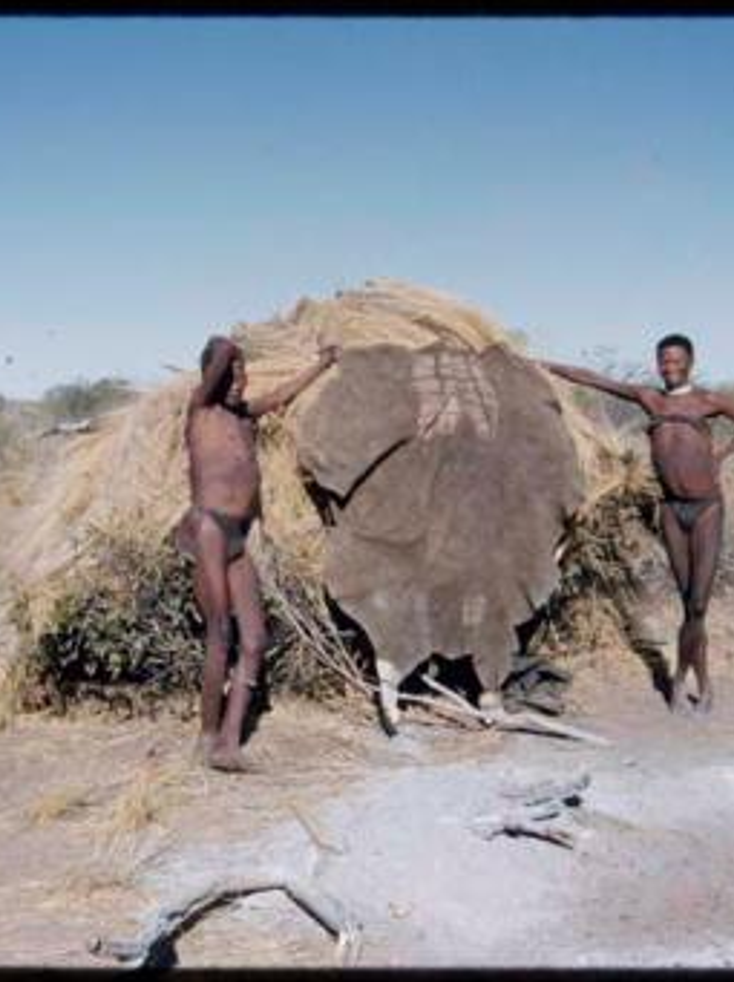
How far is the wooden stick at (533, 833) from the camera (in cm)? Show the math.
Edge pixels: (481, 827), (576, 839)
True size: about 36.8 cm
Size in pixels = sqrt((576 - 481)^2 + (839 - 827)^2) = 96 px
Focal length: about 1350 px
Depth = focal length * true size / size in pixels = 1350 * 36.8 / 96 = 517.5 cm
